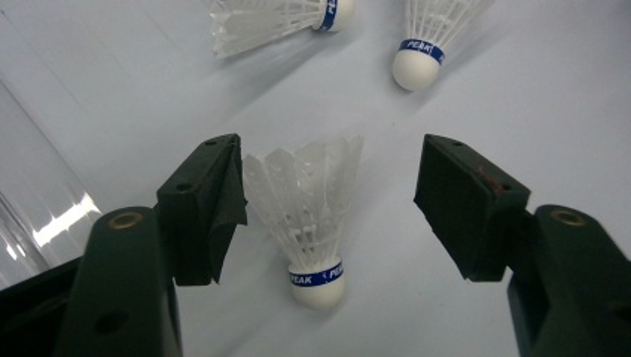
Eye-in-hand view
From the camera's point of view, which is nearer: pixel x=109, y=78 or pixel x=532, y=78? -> Pixel x=109, y=78, I think.
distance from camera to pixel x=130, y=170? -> Roughly 16.5 cm from the viewpoint.
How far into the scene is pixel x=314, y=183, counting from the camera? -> The depth is 12.7 cm.
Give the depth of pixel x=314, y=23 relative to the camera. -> It's roughly 17.7 cm from the lens.
